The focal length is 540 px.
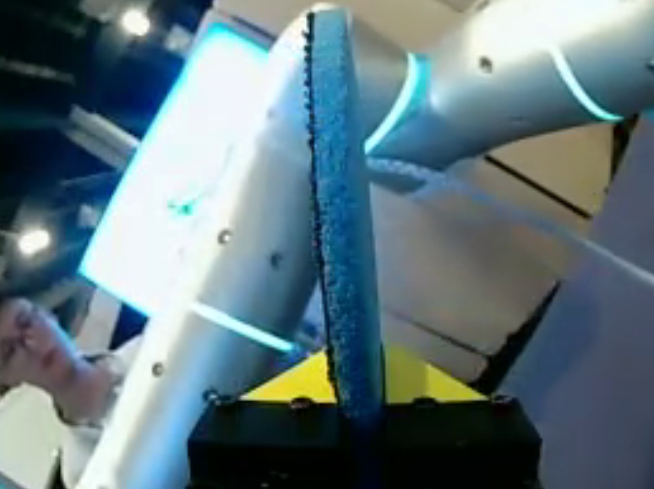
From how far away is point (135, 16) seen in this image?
19.325 ft

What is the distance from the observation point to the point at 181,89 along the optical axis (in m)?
1.759

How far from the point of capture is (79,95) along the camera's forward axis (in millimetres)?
6082

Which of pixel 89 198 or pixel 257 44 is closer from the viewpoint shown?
pixel 257 44

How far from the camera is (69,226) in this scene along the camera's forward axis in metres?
6.681

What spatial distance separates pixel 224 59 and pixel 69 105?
5062mm

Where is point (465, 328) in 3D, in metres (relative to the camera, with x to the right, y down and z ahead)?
(0.606, 0.386, 2.321)

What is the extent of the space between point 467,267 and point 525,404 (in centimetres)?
132.9

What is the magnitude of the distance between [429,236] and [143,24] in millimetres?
5453

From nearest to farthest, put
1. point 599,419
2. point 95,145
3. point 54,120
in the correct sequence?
1. point 599,419
2. point 54,120
3. point 95,145

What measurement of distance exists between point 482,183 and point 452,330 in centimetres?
71.4

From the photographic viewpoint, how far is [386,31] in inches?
78.51

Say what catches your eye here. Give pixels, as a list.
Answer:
- insole (343, 186)

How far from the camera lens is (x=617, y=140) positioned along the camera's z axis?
2.241 m

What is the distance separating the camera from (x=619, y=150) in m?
2.225

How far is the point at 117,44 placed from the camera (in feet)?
19.592

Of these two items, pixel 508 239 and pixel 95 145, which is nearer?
pixel 508 239

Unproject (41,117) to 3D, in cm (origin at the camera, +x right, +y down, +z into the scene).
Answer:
(-341.6, -135.6, 558.5)
